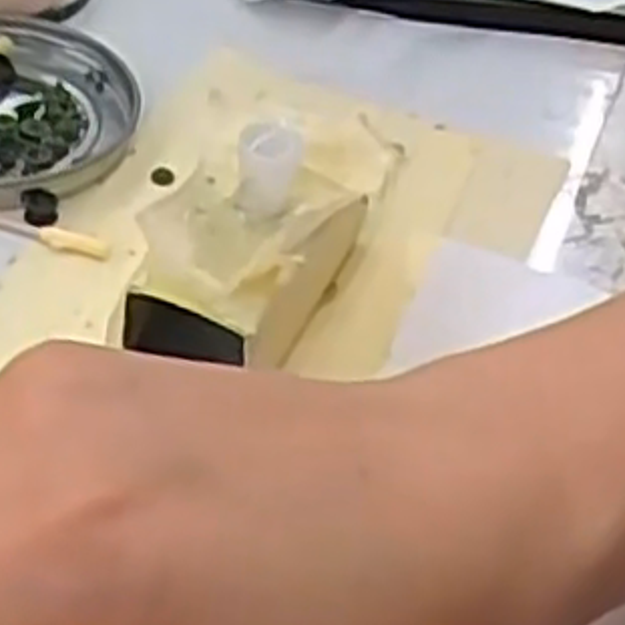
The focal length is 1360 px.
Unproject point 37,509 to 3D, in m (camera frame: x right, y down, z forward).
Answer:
(-0.032, 0.023, 0.159)

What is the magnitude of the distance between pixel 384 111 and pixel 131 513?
0.249m

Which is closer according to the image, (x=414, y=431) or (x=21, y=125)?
(x=414, y=431)

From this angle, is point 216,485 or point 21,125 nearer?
point 216,485

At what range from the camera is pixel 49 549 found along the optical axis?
0.514 ft

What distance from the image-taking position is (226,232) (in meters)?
0.298

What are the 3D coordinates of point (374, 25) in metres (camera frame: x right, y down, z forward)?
(0.020, -0.091, 0.436)

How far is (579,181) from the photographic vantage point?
387 millimetres

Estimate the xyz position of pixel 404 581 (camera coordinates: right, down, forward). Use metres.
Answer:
(0.012, 0.035, 0.178)

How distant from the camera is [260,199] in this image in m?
0.298

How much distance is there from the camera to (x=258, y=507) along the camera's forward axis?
173 millimetres

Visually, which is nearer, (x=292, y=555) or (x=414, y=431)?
(x=292, y=555)

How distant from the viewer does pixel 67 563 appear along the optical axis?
15.7cm

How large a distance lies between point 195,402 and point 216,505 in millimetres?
20

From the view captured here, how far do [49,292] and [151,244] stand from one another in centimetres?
5.2

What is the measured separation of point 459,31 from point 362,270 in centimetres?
12.8

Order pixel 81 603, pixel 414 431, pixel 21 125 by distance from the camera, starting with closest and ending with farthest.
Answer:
pixel 81 603 < pixel 414 431 < pixel 21 125

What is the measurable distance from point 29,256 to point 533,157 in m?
0.150

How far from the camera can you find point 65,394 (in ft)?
0.578

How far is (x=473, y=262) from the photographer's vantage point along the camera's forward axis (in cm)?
35.1

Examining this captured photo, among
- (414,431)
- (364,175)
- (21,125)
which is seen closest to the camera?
(414,431)

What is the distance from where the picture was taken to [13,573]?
0.155 meters
